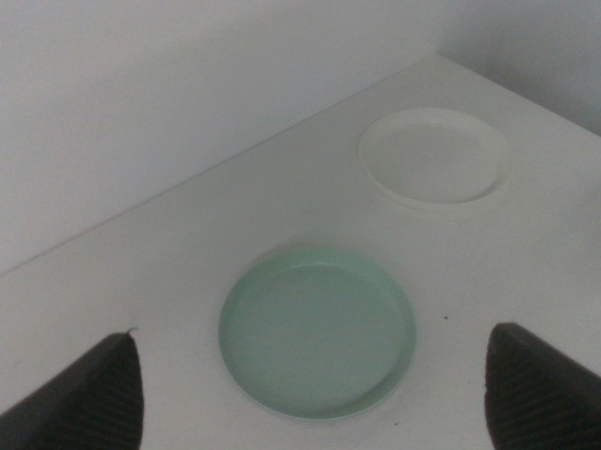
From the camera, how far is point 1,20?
477mm

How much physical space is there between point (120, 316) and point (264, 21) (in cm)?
36.1

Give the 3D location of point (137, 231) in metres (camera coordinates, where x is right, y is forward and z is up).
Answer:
(-0.190, 0.659, -0.008)

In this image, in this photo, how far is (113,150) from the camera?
2.032 feet

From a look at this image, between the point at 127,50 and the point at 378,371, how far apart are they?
393 millimetres

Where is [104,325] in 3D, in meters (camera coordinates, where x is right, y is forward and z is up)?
(-0.198, 0.573, -0.102)

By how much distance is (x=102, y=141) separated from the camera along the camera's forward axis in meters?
0.604

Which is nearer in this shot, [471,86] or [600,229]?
[600,229]

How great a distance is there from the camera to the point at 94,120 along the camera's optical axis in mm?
583

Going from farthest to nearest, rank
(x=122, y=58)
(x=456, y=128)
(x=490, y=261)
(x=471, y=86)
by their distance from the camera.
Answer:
(x=471, y=86), (x=456, y=128), (x=490, y=261), (x=122, y=58)

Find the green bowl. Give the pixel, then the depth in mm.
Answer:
(318,328), 553 mm

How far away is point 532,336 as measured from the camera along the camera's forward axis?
0.109 meters

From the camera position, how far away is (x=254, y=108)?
71.5 centimetres

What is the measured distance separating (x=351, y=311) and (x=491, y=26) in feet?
2.037

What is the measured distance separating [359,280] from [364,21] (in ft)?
1.192

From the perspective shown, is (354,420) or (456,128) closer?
(354,420)

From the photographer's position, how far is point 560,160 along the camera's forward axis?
701 millimetres

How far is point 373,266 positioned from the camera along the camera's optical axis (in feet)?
1.920
